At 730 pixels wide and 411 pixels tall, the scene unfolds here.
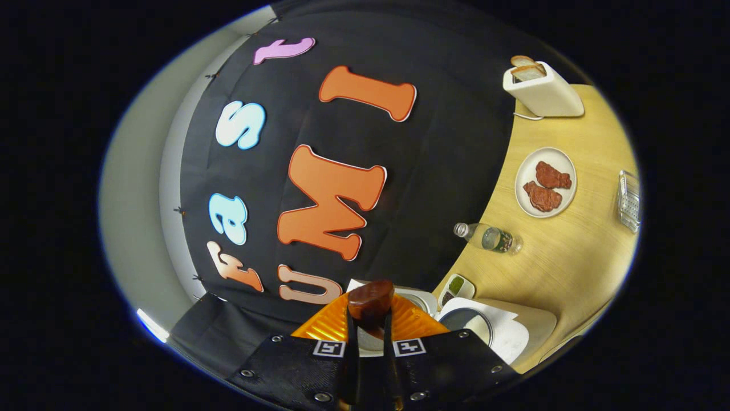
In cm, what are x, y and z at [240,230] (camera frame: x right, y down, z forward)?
(-50.4, 9.3, 59.7)

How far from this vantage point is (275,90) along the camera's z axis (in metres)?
0.44

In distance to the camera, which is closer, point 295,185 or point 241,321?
point 295,185

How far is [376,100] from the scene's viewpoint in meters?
0.47

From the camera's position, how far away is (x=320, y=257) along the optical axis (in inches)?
24.90

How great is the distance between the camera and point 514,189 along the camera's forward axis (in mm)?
438

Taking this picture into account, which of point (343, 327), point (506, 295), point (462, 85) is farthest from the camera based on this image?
point (462, 85)

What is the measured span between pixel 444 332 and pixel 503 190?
62.3cm

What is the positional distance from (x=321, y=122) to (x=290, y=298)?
865 mm

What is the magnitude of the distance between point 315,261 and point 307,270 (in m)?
0.07

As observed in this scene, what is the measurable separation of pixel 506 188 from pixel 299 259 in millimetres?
804

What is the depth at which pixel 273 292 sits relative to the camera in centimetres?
71.3

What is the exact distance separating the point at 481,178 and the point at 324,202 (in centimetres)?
55.0

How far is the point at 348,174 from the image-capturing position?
0.54 metres

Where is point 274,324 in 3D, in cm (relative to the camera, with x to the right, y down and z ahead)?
(-54.4, 76.5, 76.4)

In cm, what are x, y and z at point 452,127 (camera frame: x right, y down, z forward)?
(28.5, -31.1, 49.6)

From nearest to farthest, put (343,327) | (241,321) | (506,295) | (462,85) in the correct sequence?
(343,327) → (506,295) → (462,85) → (241,321)

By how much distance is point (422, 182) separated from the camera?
21.80 inches

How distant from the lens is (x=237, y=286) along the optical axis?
711 mm

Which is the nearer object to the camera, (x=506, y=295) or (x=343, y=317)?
(x=343, y=317)

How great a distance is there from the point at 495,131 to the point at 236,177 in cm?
97.6

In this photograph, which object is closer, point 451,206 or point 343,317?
point 343,317

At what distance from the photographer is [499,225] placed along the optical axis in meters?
0.48
